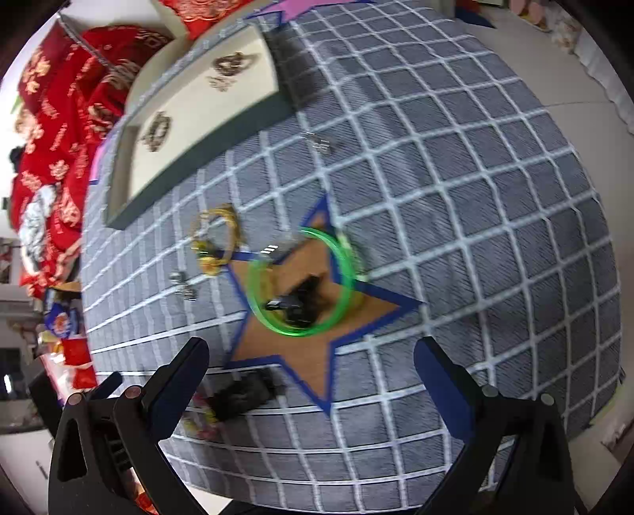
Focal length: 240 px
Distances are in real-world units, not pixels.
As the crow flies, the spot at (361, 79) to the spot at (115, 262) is 390 millimetres.
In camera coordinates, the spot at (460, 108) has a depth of 138 millimetres.
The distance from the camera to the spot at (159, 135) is 260 millimetres.
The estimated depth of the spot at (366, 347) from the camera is 153 millimetres.
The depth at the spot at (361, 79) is 167 millimetres.
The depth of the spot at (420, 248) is 146 millimetres.
